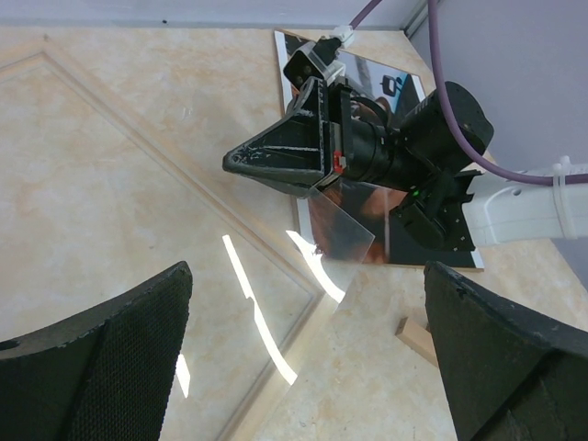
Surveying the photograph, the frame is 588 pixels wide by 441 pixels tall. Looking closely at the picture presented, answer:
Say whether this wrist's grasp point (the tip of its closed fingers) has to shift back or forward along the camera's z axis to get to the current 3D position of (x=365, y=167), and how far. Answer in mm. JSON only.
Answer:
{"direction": "forward", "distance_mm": 221}

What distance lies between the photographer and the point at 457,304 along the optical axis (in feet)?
0.368

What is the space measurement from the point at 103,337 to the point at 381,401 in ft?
1.323

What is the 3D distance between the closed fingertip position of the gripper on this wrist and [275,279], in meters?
0.296

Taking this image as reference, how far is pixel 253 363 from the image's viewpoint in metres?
0.389

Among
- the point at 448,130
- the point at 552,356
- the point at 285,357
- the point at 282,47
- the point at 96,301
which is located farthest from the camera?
the point at 282,47

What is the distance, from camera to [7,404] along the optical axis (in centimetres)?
5.9

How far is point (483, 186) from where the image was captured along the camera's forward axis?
1.184 ft

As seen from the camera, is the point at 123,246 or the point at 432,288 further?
the point at 123,246

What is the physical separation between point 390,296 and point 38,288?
1.231 feet

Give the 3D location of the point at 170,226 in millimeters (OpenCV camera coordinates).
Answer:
(-129, 6, 420)

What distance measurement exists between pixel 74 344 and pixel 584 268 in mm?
886

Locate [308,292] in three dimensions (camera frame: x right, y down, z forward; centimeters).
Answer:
(1.6, 8.1, 44.7)

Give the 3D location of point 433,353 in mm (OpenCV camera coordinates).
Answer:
(165, 158, 464)

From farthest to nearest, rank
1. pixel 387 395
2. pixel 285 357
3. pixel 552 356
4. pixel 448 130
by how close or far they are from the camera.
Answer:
pixel 387 395
pixel 285 357
pixel 448 130
pixel 552 356

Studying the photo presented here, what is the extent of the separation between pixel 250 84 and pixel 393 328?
1.257 ft

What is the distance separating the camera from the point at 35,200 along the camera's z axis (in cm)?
37.8

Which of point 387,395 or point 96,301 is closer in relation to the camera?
point 96,301

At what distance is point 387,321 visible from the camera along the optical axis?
1.560 feet

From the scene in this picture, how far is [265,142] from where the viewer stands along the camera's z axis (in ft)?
1.092

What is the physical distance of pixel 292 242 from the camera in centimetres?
47.0

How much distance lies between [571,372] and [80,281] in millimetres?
382

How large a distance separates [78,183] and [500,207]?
1.323 ft

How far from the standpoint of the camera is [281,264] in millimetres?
450

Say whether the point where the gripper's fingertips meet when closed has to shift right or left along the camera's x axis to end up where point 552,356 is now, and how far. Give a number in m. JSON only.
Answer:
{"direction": "right", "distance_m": 0.041}

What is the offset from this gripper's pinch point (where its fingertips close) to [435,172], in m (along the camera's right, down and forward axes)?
(0.128, -0.065, 0.221)
